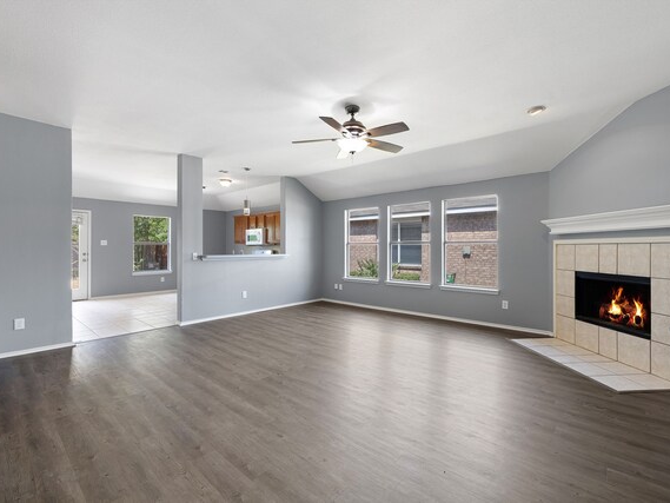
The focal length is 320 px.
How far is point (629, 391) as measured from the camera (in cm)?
271

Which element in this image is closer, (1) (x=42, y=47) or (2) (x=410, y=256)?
(1) (x=42, y=47)

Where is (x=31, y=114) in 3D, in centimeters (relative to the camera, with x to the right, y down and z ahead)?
(-340, -153, 368)

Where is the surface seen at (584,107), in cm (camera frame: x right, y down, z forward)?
(261, -150, 326)

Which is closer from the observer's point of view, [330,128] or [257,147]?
[330,128]

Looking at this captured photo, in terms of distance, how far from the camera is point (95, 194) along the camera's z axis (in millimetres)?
7557

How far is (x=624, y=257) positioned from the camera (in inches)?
132

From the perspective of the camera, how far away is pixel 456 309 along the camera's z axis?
5452mm

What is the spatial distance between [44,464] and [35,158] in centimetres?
359

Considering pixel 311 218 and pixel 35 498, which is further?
pixel 311 218

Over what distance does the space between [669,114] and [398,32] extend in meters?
2.75

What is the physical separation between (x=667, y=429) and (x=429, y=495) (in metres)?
1.91

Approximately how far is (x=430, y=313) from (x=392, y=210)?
7.16 feet

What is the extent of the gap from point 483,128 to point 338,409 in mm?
3592

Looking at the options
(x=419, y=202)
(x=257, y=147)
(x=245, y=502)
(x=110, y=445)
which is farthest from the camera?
(x=419, y=202)

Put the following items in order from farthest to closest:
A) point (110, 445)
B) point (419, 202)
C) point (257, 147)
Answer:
1. point (419, 202)
2. point (257, 147)
3. point (110, 445)

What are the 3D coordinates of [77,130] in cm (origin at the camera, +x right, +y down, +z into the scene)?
(-324, -153, 411)

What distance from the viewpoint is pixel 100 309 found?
21.4 ft

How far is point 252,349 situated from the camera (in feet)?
13.1

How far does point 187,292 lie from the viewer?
527cm

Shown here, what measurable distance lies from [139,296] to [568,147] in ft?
30.5

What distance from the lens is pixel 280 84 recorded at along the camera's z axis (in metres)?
2.89

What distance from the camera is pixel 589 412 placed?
7.86ft
